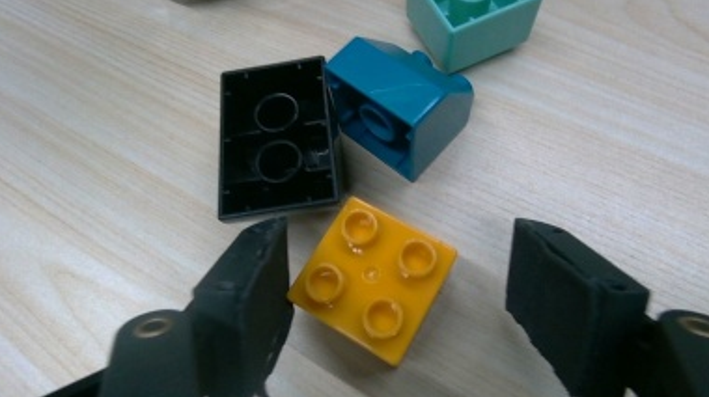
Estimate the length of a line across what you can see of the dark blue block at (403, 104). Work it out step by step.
Actual size ≈ 4.1 cm
Edge pixels: (335, 55), (450, 138)
Apparent size = sqrt((450 - 335)^2 + (138 - 55)^2) = 142 px
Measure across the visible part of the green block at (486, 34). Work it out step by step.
Actual size ≈ 3.8 cm
Edge pixels: (417, 34), (528, 34)
Apparent size = 528 - 417 = 111 px
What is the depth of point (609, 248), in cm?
11.6
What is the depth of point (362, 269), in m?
0.100
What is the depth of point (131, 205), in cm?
13.6
